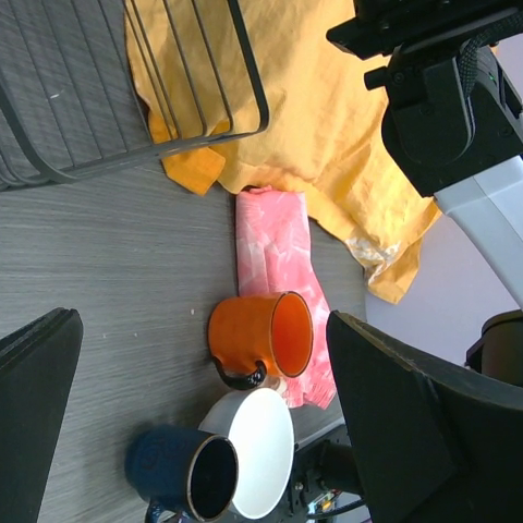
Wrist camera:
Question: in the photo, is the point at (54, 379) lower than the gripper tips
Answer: yes

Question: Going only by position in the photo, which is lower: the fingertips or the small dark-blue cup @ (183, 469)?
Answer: the small dark-blue cup @ (183, 469)

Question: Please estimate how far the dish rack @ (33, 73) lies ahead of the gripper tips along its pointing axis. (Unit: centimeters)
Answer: 25.1 centimeters

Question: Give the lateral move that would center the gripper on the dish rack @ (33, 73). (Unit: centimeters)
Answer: 13.7 centimeters to the left

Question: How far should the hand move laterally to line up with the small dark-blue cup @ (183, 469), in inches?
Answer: 0.7 inches to the left

